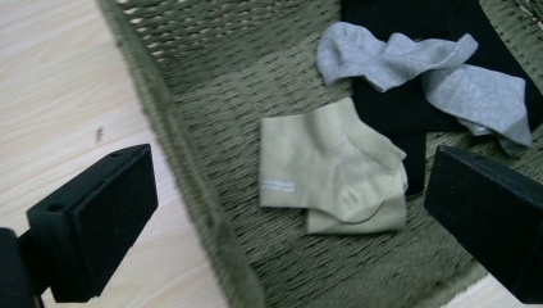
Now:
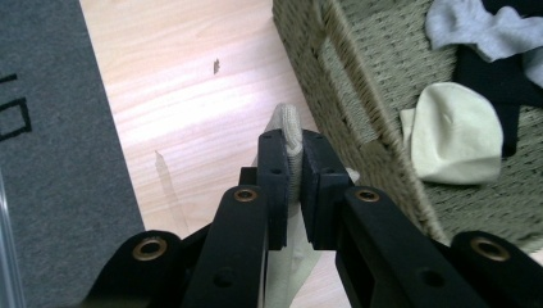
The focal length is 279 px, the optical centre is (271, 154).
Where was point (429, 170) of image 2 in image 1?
[328, 221]
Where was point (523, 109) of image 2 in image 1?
[433, 136]
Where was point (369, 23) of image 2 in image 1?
[257, 67]
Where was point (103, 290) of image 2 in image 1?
on the gripper
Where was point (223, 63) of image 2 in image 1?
[107, 130]
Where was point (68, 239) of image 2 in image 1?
out of view
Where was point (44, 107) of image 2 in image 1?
hidden
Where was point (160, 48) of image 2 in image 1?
[41, 123]
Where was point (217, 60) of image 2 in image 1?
[100, 128]
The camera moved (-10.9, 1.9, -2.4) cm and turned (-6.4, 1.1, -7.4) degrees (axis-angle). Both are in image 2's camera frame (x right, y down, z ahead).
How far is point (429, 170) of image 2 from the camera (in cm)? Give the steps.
Match in image 1: (328, 221)
Lens distortion: small
With the camera's turn undone = (328, 221) rotated by (6.4, -1.1, 7.4) degrees = (314, 195)
Disparity in x = 314 - 429 = -115 px
Pixels from centre = 314 - 271 = 43 px
Depth = (focal length * move right - pixels from centre * move ahead) / disparity = (279 * (-10.9) - 43 * (-2.4)) / (-115) = (-3041.1 - (-103.2)) / (-115) = -2937.9 / (-115) = 25.5 cm
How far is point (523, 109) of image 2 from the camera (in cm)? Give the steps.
Match in image 1: (433, 136)
Lens distortion: small
With the camera's turn undone = (433, 136) rotated by (6.4, -1.1, 7.4) degrees = (430, 126)
Disparity in x = 430 - 523 = -93 px
Pixels from centre = 430 - 271 = 159 px
Depth = (focal length * move right - pixels from centre * move ahead) / disparity = (279 * (-10.9) - 159 * (-2.4)) / (-93) = (-3041.1 - (-381.6)) / (-93) = -2659.5 / (-93) = 28.6 cm
